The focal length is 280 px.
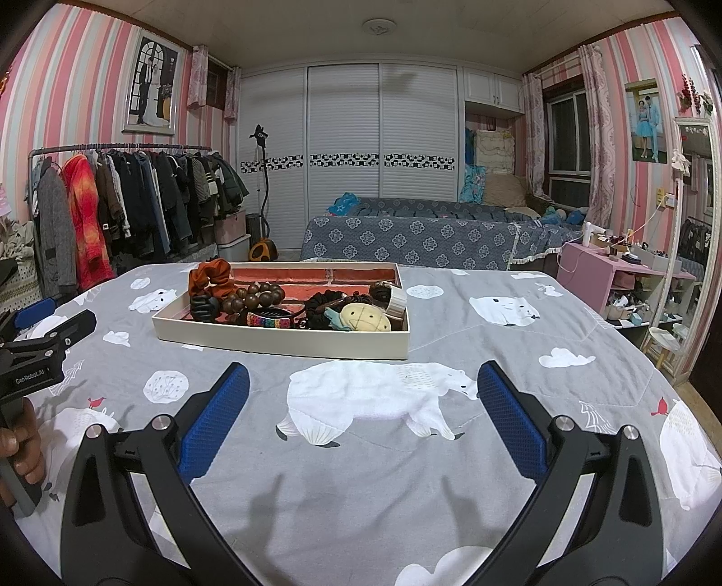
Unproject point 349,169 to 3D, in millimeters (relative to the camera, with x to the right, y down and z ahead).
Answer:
(-136, -1480, 3300)

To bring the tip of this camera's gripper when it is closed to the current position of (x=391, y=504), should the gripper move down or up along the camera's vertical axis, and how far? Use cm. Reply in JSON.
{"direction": "down", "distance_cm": 9.7}

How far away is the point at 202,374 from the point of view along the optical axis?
25.2 centimetres

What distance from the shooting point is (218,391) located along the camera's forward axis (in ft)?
0.270

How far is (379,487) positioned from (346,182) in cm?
353.5

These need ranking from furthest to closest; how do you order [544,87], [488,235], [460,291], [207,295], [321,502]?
[544,87], [488,235], [460,291], [207,295], [321,502]

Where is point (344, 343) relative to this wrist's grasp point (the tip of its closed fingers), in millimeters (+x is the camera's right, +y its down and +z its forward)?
(-18, 22, 153)

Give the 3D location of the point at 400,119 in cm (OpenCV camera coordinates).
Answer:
(49.6, -209.8, 300.9)

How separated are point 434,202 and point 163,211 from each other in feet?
9.505

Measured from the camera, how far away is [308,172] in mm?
3333

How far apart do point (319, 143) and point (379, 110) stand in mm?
869

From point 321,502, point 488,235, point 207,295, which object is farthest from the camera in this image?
point 488,235

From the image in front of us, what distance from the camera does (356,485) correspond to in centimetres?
14.7

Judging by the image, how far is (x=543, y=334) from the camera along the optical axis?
0.303m

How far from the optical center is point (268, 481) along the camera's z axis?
5.75 inches

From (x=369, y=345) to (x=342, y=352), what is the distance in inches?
1.18

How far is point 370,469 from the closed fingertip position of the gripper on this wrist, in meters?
0.093

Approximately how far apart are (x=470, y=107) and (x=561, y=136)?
4.150 feet

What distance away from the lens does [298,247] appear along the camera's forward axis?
12.002ft

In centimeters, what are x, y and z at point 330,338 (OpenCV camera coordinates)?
(-3.1, 5.3, 28.1)

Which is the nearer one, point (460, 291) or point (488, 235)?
point (460, 291)

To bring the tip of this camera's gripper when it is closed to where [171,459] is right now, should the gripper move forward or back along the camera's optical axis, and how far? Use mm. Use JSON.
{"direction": "back", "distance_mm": 82}

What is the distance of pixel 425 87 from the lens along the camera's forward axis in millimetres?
2804

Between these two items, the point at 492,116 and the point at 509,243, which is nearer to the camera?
the point at 509,243

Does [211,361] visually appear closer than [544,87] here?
Yes

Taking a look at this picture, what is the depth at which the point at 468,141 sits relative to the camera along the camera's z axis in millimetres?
3134

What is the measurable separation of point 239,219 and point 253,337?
121.05 inches
